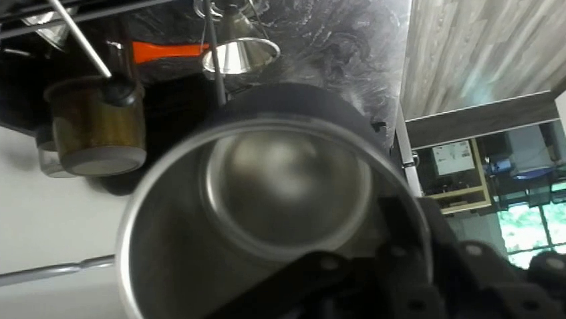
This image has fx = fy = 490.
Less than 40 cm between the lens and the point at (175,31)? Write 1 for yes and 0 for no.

0

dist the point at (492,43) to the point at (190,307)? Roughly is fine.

386 cm

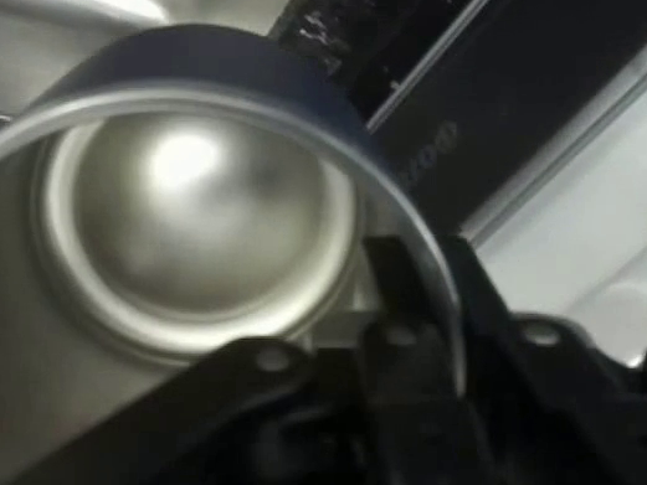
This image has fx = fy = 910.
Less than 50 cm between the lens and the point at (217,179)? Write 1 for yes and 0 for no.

1

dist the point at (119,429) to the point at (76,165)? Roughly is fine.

10 cm

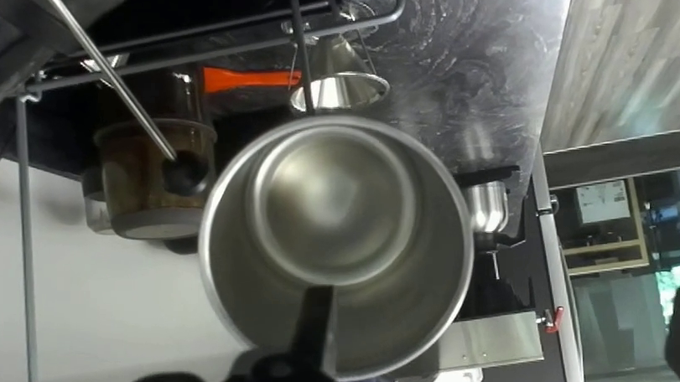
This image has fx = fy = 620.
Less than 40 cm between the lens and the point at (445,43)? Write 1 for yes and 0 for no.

0

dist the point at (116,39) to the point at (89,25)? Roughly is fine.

4 cm

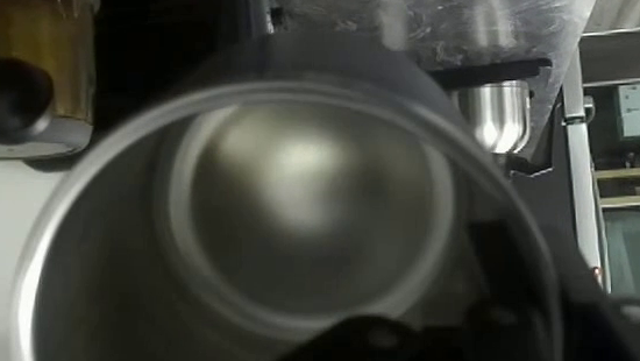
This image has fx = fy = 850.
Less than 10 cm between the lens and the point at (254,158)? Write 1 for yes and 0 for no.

0

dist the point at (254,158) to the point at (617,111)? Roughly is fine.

561 cm

